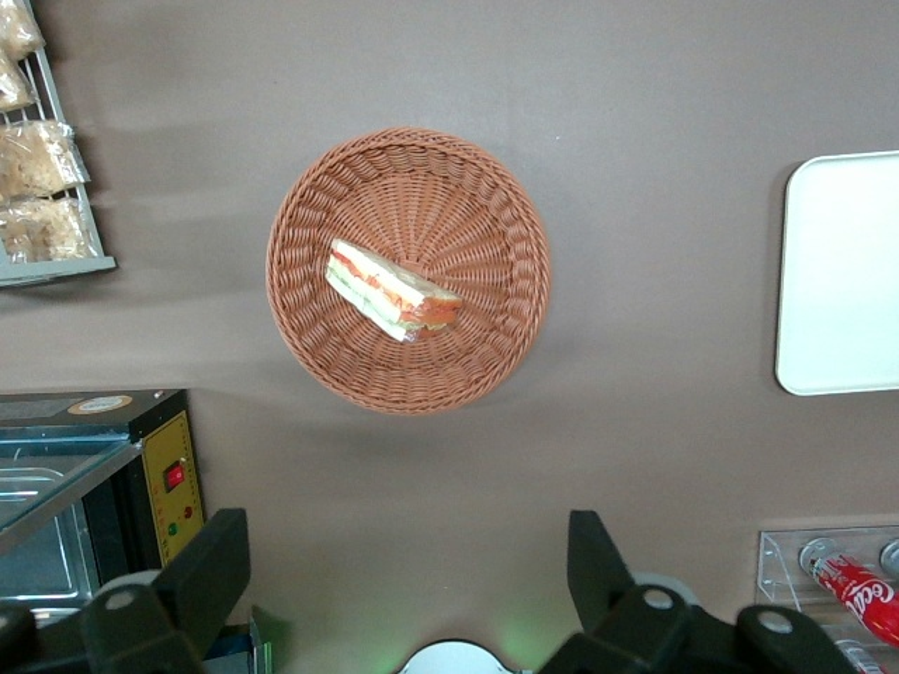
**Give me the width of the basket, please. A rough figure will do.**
29 cm

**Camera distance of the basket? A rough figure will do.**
59 cm

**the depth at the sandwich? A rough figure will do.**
51 cm

